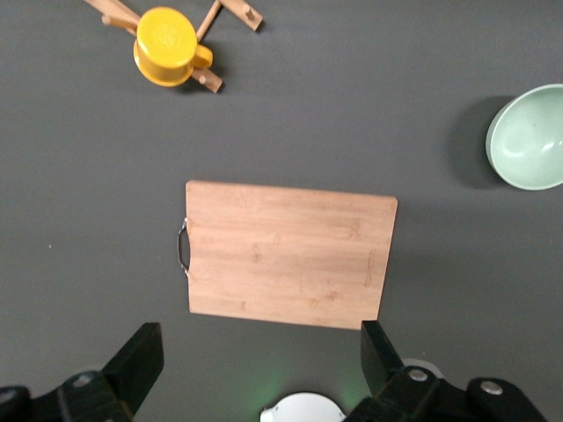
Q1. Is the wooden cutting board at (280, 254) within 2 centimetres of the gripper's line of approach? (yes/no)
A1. No

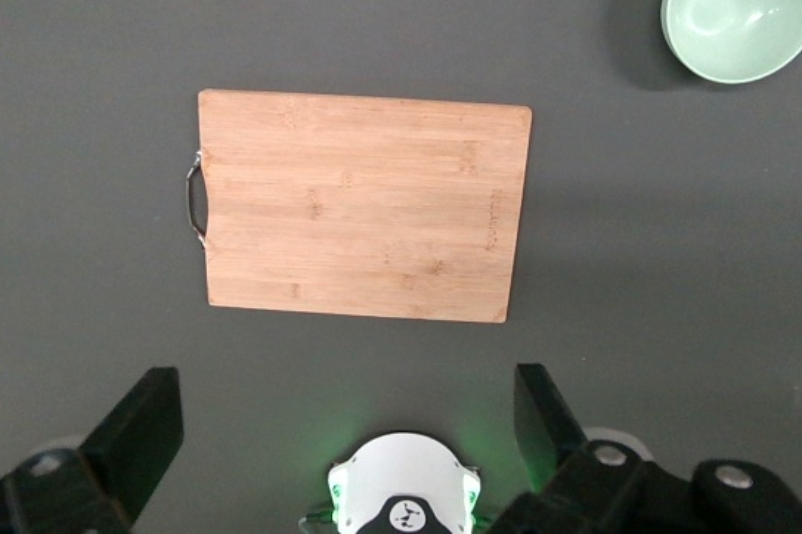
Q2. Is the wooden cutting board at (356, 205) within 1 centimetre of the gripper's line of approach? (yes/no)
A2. No

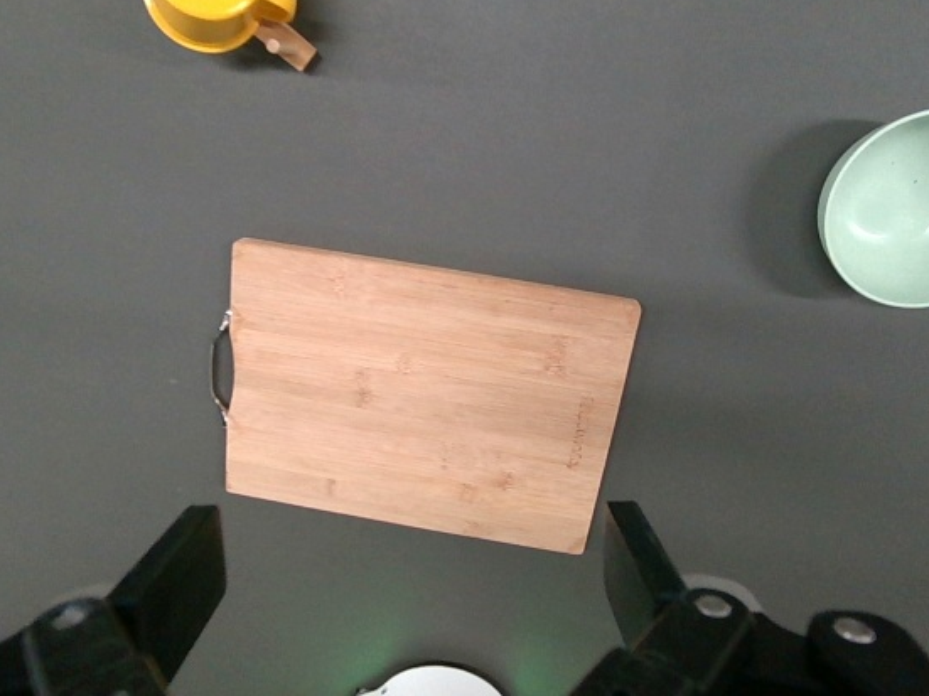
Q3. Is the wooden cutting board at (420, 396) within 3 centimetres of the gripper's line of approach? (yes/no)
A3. No

